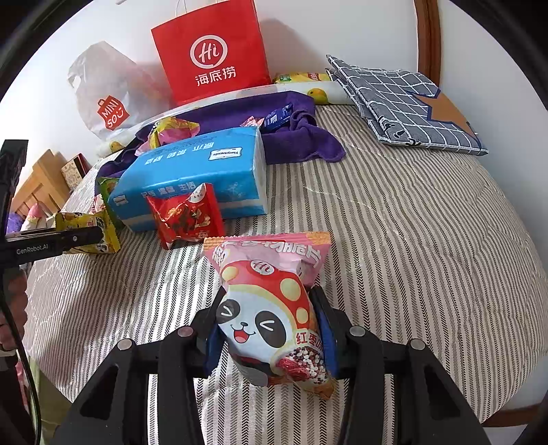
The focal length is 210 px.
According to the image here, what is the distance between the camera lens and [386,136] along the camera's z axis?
0.761ft

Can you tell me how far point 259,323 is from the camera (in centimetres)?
8.0

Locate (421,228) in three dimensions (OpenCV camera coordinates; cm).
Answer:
(13.7, -0.8, 15.7)

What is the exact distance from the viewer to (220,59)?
1.031 ft

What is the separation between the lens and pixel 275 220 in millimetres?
185

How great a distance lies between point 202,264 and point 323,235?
3.87 inches

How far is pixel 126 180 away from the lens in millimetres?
170

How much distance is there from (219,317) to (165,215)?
10.4 cm

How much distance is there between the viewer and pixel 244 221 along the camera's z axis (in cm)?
18.9

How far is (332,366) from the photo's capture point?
2.66 inches

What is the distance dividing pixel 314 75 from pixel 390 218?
433mm

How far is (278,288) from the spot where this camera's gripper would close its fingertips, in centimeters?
4.4

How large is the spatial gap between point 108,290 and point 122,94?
0.45 meters

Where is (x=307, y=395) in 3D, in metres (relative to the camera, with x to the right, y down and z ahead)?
(0.023, 0.095, 0.100)

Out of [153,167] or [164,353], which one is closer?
[164,353]

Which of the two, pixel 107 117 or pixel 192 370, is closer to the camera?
pixel 192 370

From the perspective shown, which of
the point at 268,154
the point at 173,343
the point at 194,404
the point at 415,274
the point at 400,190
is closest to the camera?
the point at 194,404

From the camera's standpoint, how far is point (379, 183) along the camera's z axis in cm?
19.9

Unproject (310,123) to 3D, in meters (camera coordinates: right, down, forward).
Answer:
(0.053, -0.151, 0.246)

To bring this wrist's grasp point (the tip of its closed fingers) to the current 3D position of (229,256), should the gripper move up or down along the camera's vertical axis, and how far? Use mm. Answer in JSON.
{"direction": "up", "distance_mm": 27}

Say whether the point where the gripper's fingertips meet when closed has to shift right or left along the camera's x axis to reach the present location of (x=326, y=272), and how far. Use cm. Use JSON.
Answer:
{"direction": "right", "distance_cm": 4.0}

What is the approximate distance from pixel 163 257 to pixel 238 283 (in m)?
0.12

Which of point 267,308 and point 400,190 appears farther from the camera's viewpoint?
point 400,190

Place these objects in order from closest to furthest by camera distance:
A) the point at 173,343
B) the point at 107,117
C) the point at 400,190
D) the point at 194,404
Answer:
the point at 194,404, the point at 173,343, the point at 400,190, the point at 107,117

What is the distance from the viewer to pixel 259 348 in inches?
3.01

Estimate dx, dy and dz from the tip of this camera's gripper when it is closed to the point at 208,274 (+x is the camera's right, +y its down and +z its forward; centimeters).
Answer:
(-5.0, -0.8, 3.1)

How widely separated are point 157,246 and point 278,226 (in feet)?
0.39
